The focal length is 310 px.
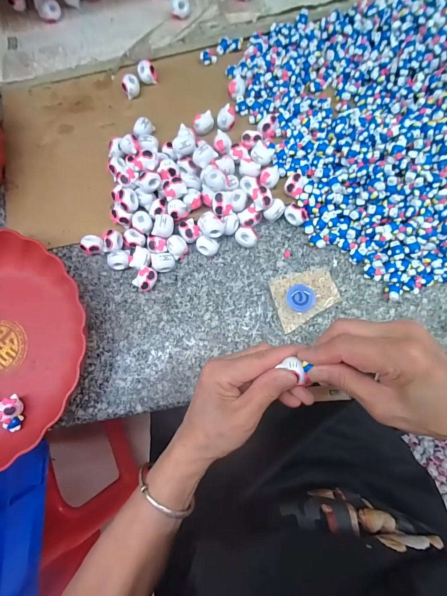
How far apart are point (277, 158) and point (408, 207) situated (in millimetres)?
159

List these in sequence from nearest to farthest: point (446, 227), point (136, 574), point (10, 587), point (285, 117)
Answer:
point (136, 574)
point (446, 227)
point (285, 117)
point (10, 587)

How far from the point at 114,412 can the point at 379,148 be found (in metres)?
0.414

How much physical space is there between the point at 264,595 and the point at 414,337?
0.188 meters

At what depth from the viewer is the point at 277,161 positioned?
1.228 feet

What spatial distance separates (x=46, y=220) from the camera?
0.379 metres

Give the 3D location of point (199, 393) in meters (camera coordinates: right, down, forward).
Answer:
(-0.020, 0.080, 0.257)

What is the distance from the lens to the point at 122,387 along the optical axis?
339 millimetres

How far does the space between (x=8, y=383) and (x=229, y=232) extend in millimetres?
299

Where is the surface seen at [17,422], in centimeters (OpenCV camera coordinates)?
(-21.6, 13.1, 32.4)

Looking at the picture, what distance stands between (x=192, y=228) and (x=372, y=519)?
1.100ft

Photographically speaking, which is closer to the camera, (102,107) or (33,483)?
(102,107)

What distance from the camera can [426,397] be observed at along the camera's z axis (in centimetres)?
19.4

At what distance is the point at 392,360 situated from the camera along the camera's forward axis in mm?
196

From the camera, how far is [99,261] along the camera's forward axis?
36.9 cm

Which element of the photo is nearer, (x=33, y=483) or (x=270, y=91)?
(x=270, y=91)

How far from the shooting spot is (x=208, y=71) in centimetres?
41.3

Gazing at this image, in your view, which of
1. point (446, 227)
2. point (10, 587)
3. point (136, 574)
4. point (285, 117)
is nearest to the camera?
point (136, 574)

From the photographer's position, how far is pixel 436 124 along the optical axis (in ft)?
1.102

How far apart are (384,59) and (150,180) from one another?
1.072 ft

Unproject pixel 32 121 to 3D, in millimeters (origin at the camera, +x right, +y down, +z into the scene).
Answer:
(-253, -233, 407)

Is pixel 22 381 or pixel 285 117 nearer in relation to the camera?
pixel 22 381

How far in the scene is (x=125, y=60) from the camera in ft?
1.341
